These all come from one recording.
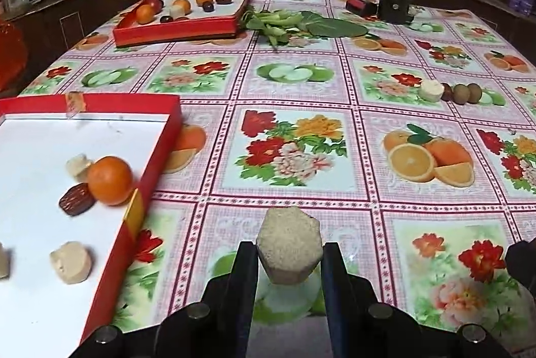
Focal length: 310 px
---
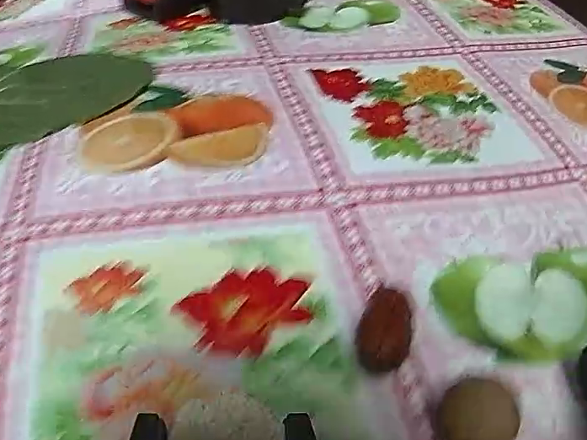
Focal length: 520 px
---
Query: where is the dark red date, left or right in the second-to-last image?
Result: left
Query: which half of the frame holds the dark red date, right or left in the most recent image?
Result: right
